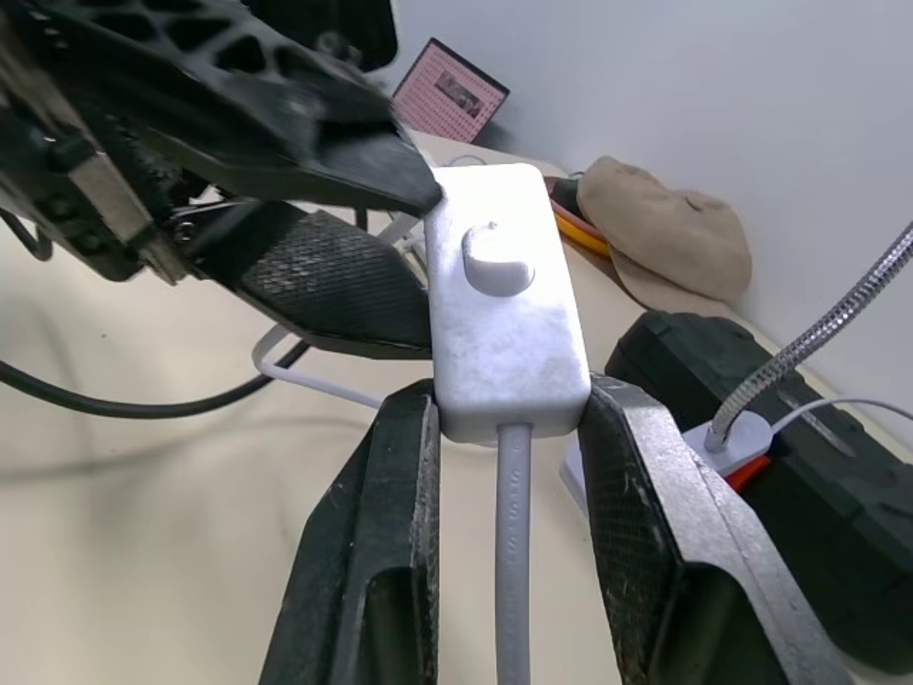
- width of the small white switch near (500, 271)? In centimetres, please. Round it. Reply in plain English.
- The real-world width of the small white switch near (500, 271) is close to 1 centimetre.
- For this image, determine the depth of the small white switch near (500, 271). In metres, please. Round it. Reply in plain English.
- From the viewpoint of this photo, the small white switch near (500, 271) is 0.10 metres away.
